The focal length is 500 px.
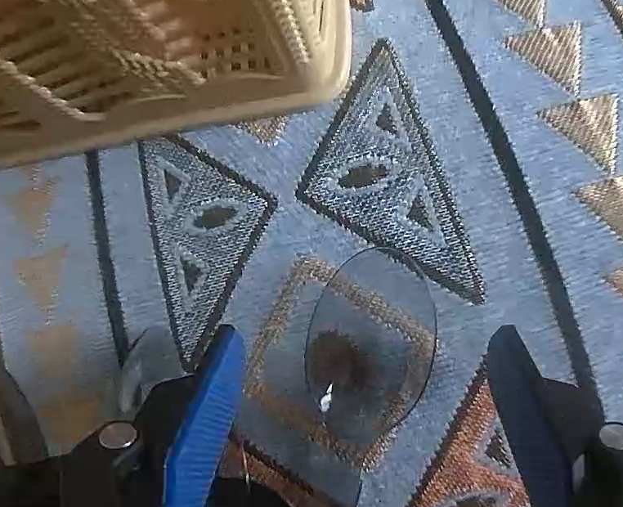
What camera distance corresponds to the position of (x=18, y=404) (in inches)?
7.26

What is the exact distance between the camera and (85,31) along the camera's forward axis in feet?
0.394

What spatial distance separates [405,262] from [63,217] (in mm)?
141

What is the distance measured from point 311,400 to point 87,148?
0.134 meters

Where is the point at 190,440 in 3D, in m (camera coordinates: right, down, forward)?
(-0.023, 0.035, 0.087)

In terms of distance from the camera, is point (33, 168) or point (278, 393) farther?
point (33, 168)

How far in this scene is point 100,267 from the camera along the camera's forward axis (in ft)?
0.612

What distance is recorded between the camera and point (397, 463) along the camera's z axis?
0.505ft

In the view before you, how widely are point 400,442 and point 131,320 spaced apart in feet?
0.347

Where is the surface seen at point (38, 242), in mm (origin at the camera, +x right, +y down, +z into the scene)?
(-119, -3, 195)

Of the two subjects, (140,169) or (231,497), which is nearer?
(231,497)

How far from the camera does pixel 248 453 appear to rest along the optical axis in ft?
0.536

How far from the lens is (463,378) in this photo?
0.155 m

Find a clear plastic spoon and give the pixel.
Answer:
[372,338]

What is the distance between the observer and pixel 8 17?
0.347ft

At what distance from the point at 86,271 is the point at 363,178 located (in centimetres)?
11.5

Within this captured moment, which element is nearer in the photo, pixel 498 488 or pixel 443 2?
pixel 498 488

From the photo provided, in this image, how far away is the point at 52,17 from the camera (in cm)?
11.1
